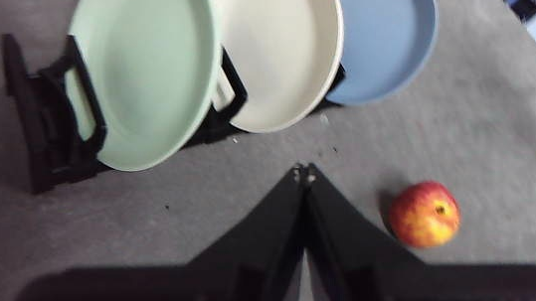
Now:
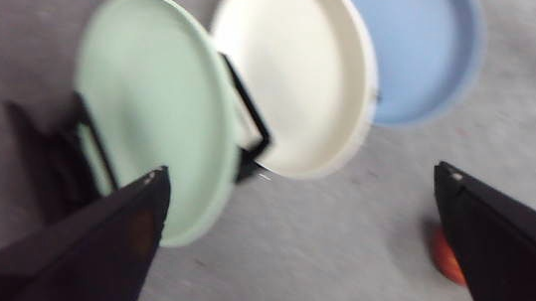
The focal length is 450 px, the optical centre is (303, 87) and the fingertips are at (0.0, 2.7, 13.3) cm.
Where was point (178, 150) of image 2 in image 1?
[161, 91]
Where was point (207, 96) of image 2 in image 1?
[195, 41]
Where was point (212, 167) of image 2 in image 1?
[189, 106]
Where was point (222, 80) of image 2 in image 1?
[213, 25]
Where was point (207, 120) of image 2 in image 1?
[191, 60]
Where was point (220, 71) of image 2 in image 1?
[212, 16]
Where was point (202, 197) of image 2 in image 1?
[176, 132]
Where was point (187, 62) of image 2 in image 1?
[180, 12]
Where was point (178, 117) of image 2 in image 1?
[164, 62]
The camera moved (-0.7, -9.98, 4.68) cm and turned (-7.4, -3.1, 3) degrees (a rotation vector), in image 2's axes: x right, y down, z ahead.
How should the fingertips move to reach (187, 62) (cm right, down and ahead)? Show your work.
Same point in image 1: (180, 12)
Lens distortion: small
Without the rotation = (180, 12) rotated by (7.4, 3.1, -3) degrees = (197, -42)
Disparity in y = -42 − 62 = -104 px
Pixels from centre = -42 − 87 = -129 px
Depth = (focal length × move down − pixels from centre × move ahead) ÷ disparity = (450 × (-9.98) − (-129) × 4.68) ÷ (-104) = (-4491 − (-603.72)) ÷ (-104) = -3887.28 ÷ (-104) = 37.4 cm
Right of the camera = (x − centre x) × depth ÷ focal length = (187 − 303) × 37.4 ÷ 450 = -9.6 cm
Down from the camera = (y − centre y) × depth ÷ focal length = (62 − 87) × 37.4 ÷ 450 = -2.1 cm
Offset = (right, down, depth) − fingertips = (-9.6, -2.1, 37.4) − (0.0, 2.7, 13.3) = (-9.6, -4.8, 24.1) cm
Is that point where the fingertips would close? no
